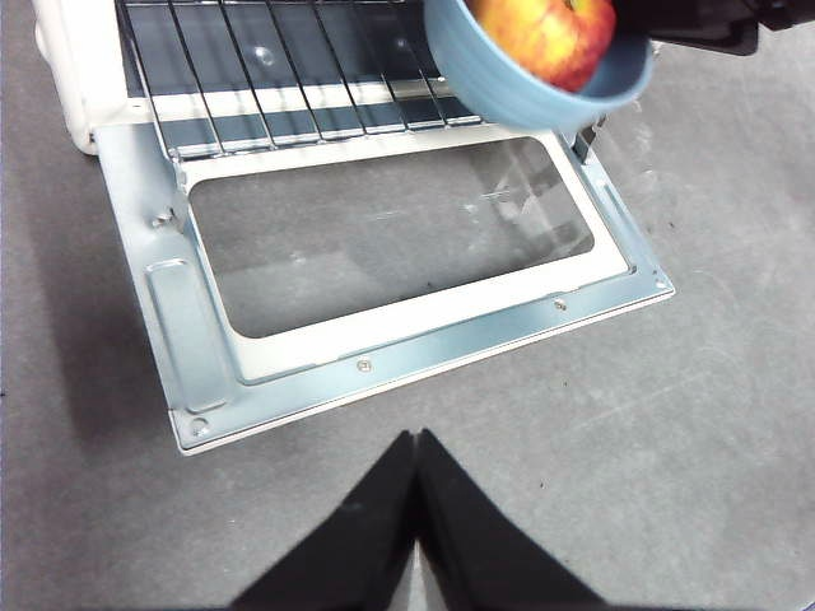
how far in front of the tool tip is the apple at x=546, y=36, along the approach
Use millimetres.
190 millimetres

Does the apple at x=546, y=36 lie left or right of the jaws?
right

